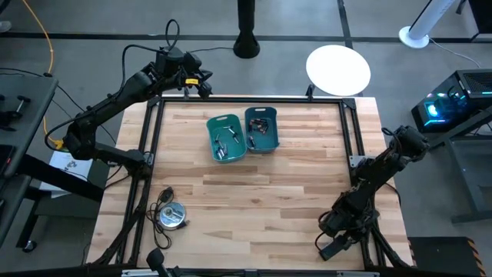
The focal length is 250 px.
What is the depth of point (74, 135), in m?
0.68
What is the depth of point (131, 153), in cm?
90.5
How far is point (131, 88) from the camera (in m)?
0.68
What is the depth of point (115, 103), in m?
0.66
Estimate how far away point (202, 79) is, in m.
0.81
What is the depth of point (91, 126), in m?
0.64
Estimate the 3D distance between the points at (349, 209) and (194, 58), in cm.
66.3
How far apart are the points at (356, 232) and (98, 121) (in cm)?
86.1
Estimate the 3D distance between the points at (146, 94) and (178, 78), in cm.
11.7
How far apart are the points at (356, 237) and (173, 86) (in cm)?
78.0
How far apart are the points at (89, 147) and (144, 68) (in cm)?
26.8
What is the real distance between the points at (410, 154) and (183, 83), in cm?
70.8
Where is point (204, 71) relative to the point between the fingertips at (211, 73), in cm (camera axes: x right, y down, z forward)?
-1.7, 0.2, -2.7
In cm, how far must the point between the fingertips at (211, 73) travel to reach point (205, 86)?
12.4
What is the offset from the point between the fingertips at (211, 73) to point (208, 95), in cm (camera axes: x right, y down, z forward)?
0.4, 9.4, -8.1
